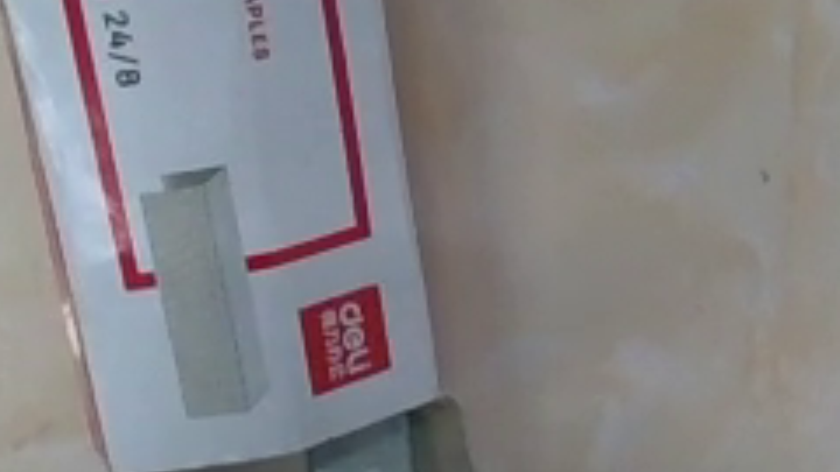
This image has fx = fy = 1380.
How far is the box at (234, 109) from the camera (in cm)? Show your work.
Actual span ~ 3.6 cm
Endpoints: (32, 140), (389, 86)
Span in the image = sqrt((389 - 32)**2 + (140 - 86)**2) = 361 px
Depth = focal length * actual span / span in the image = 1380 * 3.6 / 361 = 13.8 cm
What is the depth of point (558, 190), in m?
0.163
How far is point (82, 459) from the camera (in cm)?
16.2
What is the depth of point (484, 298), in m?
0.165
